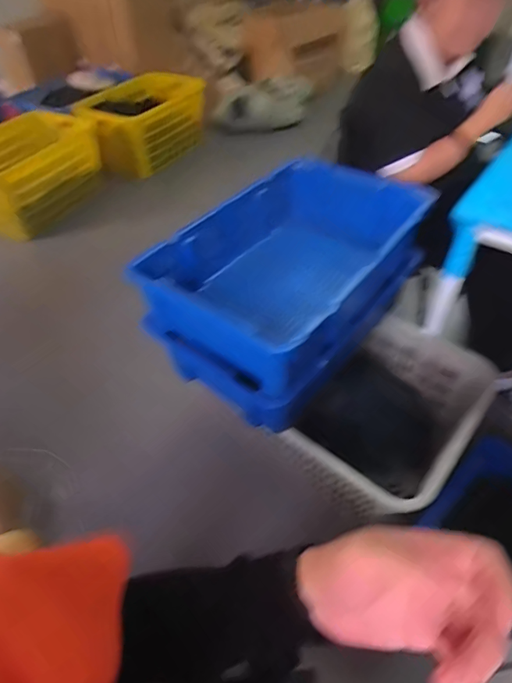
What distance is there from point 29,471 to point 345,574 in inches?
52.48

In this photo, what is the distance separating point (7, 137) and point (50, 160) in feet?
1.048

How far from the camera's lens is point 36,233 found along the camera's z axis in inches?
99.14

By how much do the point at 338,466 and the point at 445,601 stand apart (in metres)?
0.761

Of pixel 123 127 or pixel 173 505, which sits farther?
pixel 123 127

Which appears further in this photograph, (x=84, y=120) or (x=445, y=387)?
(x=84, y=120)

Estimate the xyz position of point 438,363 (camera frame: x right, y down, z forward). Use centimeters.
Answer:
(52.7, 6.3, 123.6)

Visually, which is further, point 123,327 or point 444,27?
point 123,327

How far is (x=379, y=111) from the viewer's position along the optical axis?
135.5 cm

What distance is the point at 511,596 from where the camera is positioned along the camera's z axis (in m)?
0.249

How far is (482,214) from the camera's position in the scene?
3.099 feet

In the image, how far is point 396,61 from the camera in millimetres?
1232

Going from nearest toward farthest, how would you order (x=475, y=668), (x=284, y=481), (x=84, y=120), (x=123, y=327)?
(x=475, y=668)
(x=123, y=327)
(x=284, y=481)
(x=84, y=120)

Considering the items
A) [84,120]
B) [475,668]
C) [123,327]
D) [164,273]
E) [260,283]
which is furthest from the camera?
[84,120]

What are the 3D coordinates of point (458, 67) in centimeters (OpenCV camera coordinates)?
(56.7, -76.5, 119.5)

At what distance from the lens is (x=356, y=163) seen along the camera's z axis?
1.488 metres

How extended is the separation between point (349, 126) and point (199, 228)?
747mm

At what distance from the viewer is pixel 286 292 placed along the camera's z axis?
1154 millimetres

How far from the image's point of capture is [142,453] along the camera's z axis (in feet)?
5.124

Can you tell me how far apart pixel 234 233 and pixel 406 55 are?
71.8cm

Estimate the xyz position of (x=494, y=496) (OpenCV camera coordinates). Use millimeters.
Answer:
(660, 428, 1182)

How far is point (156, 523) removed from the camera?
1.582 metres

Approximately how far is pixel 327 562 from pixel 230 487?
4.797 ft
